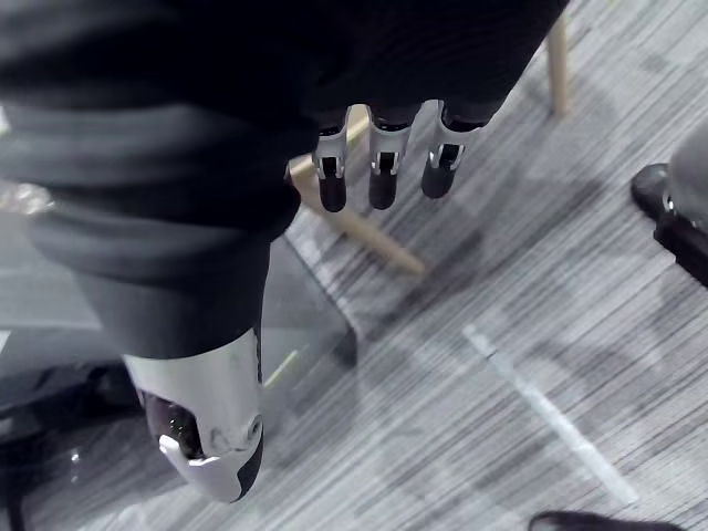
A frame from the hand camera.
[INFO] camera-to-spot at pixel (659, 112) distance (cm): 48.9
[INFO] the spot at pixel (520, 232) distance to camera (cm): 55.9
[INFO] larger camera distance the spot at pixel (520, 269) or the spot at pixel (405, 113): spot at pixel (520, 269)
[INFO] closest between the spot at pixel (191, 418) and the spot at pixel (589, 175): spot at pixel (191, 418)
